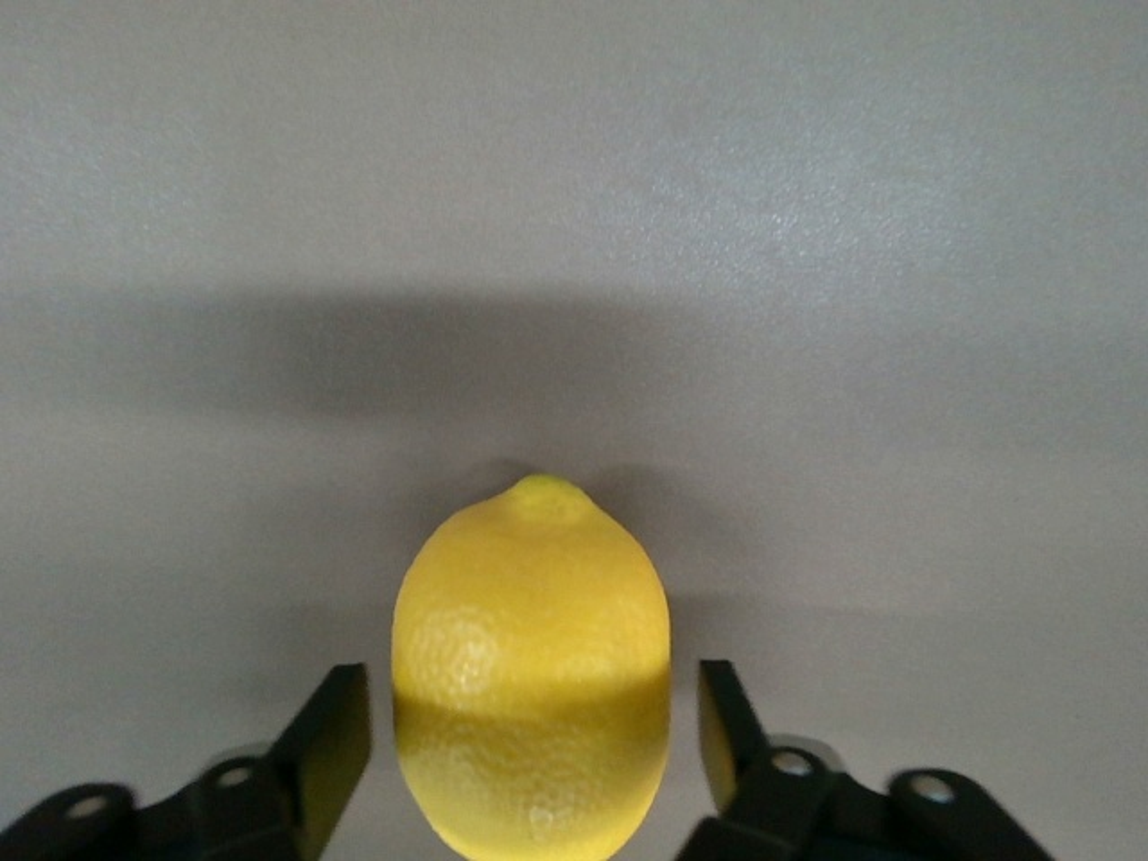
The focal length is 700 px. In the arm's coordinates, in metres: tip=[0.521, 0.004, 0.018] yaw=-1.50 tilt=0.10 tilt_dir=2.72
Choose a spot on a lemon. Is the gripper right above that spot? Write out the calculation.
Lemon: pixel (531, 675)
Spot straight below the gripper: (532, 685)
Error right in the image ≈ 0.004 m
Error up in the image ≈ 0.023 m
Image right, in the arm's axes = (cos(yaw), sin(yaw)) = (cos(-1.50), sin(-1.50)) = (0.071, -0.997)
Image up, in the arm's axes = (-sin(yaw), cos(yaw)) = (0.997, 0.071)
Move = error right × image right + error up × image up = 0.004 × (0.071, -0.997) + 0.023 × (0.997, 0.071) = (0.023, -0.002) m
Goal = tip + move = (0.521, 0.004) + (0.023, -0.002) = (0.544, 0.002) m
Length of the move = √(0.023² + (-0.002)²) = 0.023 m
Lined up (within 0.02 m)? 0.023 ≥ 0.02, so no
